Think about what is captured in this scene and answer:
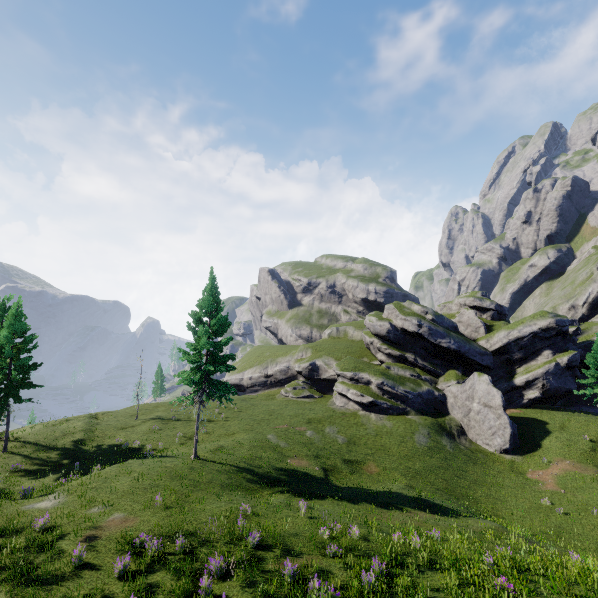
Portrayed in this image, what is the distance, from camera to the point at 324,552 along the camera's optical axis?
1466 centimetres

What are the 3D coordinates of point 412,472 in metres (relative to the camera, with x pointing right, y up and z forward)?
(10.95, -16.81, 30.80)

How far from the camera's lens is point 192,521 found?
1663 cm

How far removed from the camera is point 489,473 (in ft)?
108

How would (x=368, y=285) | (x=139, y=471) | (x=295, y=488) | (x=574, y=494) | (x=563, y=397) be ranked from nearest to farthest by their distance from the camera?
(x=139, y=471) < (x=295, y=488) < (x=574, y=494) < (x=563, y=397) < (x=368, y=285)

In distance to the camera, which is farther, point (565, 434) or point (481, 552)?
point (565, 434)

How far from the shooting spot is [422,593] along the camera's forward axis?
11.1 m

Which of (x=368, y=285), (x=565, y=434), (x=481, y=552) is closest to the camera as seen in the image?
(x=481, y=552)

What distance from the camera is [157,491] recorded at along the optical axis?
19466 millimetres

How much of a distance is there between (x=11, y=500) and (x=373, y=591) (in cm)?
1931

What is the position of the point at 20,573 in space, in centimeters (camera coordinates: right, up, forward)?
(-1077, -1066, 1259)

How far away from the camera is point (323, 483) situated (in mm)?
25507

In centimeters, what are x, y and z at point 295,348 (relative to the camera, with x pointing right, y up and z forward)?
(-63, -952, 6042)

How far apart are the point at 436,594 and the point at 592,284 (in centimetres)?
6728

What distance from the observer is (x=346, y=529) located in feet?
57.2

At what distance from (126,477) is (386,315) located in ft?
133

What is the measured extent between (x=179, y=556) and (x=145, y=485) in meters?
7.57

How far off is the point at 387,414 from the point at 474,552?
1008 inches

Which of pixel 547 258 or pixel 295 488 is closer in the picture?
pixel 295 488

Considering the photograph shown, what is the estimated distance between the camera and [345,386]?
146 feet

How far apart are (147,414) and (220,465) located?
20442mm

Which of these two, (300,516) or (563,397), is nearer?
(300,516)

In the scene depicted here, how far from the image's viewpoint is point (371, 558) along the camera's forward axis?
14.8 m
